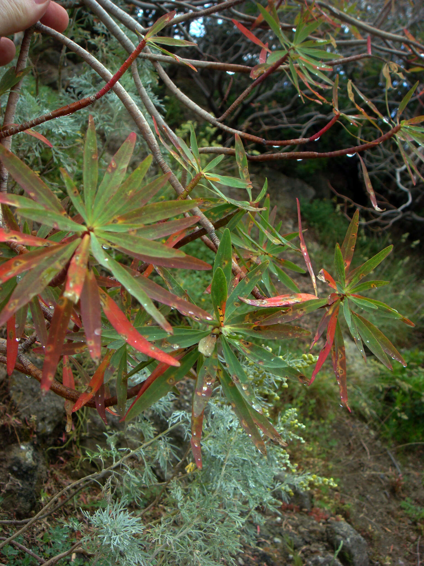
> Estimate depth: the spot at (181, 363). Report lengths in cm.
I'd say 30.9 cm.
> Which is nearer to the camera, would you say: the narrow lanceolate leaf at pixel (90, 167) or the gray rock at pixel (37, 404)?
The narrow lanceolate leaf.
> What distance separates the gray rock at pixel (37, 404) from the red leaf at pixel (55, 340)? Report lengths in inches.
Just about 21.1 in.
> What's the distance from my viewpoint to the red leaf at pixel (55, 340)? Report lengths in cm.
26.1 cm, roughly.
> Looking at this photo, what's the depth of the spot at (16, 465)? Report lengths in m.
Estimated at 0.649 m.
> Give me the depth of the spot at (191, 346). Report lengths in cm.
Roughly 31.5 cm from the viewpoint.
